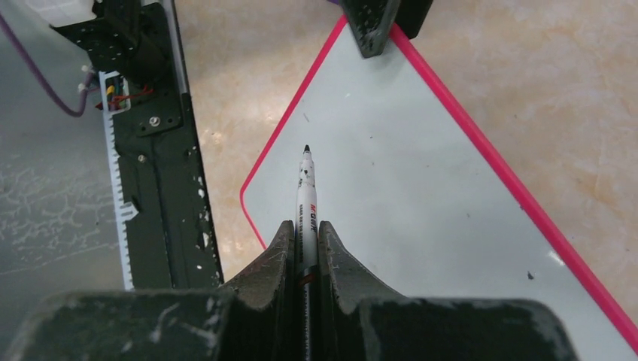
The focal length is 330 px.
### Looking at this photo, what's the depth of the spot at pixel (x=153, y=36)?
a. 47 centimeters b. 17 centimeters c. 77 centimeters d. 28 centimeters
a.

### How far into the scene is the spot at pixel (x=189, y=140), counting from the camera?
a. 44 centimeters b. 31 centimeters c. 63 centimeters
a.

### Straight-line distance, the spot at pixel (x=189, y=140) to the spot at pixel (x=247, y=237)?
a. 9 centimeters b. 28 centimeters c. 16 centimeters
c.

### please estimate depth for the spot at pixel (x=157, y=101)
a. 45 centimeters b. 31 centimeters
a.

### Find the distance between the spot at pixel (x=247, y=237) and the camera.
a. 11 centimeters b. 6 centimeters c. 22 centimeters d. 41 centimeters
d.

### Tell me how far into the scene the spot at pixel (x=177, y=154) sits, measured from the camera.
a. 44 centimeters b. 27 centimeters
a.

